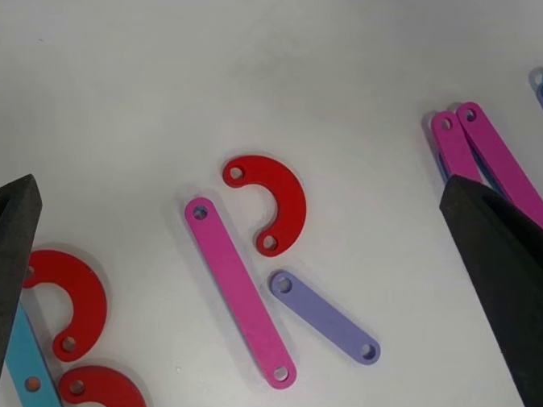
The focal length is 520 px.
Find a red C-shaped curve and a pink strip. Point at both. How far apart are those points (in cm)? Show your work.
Red C-shaped curve: at (250, 169), depth ≈ 34.7 cm
Pink strip: at (207, 228), depth ≈ 32.9 cm
Difference across the image ≈ 4.8 cm
Depth difference = 34.7 - 32.9 = 1.8 cm
Total distance = √(difference across the image² + depth difference²) = √(4.8² + 1.8²) = 5.1 cm
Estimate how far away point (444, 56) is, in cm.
37.8
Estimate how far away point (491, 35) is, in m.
0.385
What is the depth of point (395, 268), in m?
0.355
